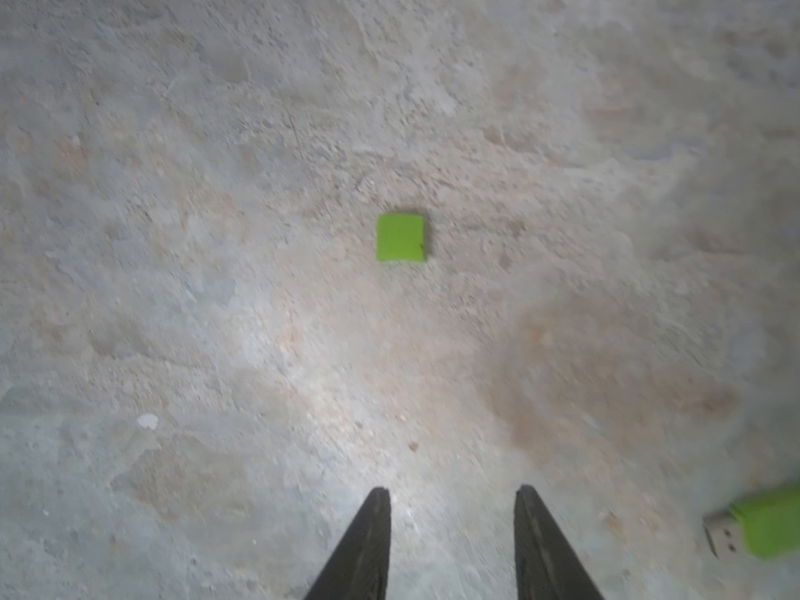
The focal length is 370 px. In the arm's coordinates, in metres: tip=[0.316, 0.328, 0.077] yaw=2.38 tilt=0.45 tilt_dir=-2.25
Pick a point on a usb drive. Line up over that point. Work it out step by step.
Usb drive: pixel (789, 519)
Going straight down, the gripper lands at: (459, 421)
Gap right in the image ≈ 0.129 m
Gap up in the image ≈ -0.030 m
Image right, in the arm's axes = (cos(yaw), sin(yaw)) = (cos(2.38), sin(2.38)) = (-0.724, 0.690)
Image up, in the arm's axes = (-sin(yaw), cos(yaw)) = (-0.690, -0.724)
Move = gap right * image right + gap up * image up = 0.129 * (-0.724, 0.690) + (-0.030) * (-0.690, -0.724) = (-0.073, 0.111) m
Target = tip + move = (0.316, 0.328) + (-0.073, 0.111) = (0.243, 0.439) m
Distance to move = sqrt((-0.073)^2 + 0.111^2) = 0.133 m
Already lined up (within 0.02 m)? 0.133 >= 0.02, so no
